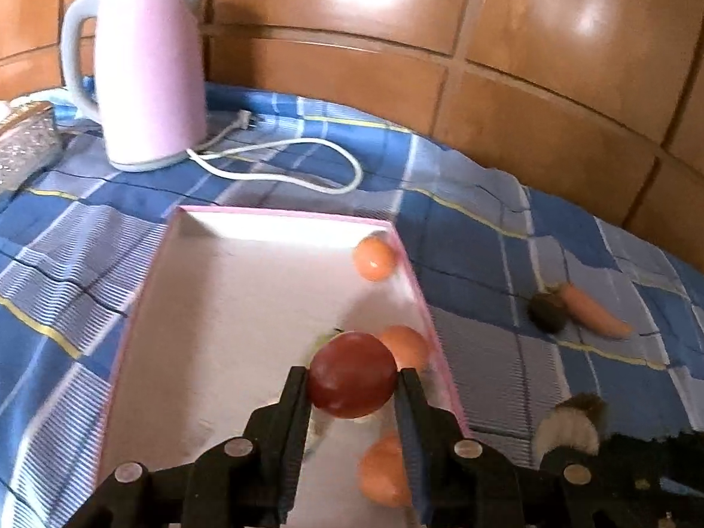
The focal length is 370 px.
(1) Which has fewer pixel columns between it and the image's right edge: the pink kettle or the red fruit near (352, 375)?
Solution: the red fruit
(2) If this picture were projected onto a screen, which side would the pink kettle be on for the audience in front: left or right?
Solution: left
(3) If your eyes travel down the frame, which of the pink kettle or the red fruit near (352, 375) is the final one they meet?
Solution: the red fruit
(4) Treating the image as a 2D array with row 0 at the bottom, is the pink kettle in a higher-numbered row than the red fruit near (352, 375)?
Solution: yes
